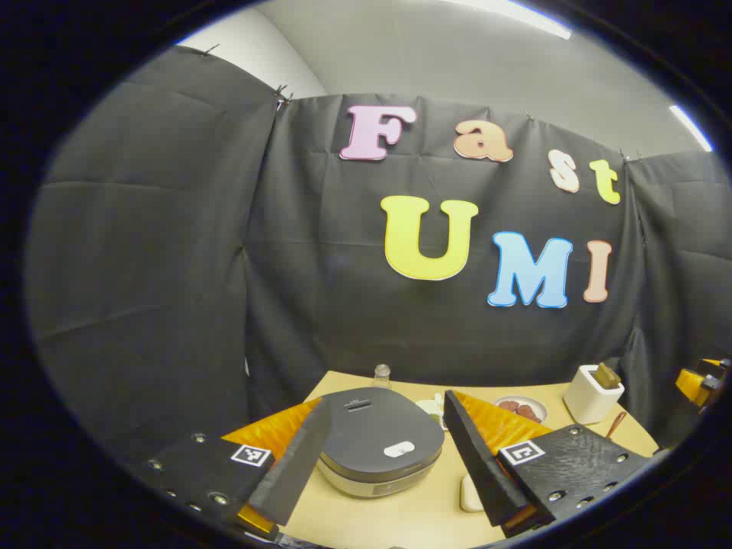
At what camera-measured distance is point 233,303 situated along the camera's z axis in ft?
2.772

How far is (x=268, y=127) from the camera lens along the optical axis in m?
0.881

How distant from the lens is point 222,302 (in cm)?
79.2

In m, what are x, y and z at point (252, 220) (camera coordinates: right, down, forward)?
(-0.476, -0.254, 0.916)

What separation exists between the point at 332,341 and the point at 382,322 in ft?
0.717

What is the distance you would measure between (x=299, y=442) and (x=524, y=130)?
1.312 metres

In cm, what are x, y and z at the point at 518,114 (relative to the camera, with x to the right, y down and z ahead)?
(69.7, -88.7, 74.8)

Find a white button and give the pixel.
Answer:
[399,449]

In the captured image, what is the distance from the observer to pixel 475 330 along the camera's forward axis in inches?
32.35

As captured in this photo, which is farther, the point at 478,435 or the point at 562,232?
the point at 562,232

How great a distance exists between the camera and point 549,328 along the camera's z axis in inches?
30.14

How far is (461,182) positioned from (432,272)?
1.364 feet

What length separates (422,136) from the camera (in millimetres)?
845

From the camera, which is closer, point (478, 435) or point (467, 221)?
point (478, 435)

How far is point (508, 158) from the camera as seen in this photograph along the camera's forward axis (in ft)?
2.517

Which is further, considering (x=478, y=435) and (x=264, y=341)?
(x=264, y=341)

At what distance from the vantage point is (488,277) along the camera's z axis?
32.24 inches

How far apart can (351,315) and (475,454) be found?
32.82 inches
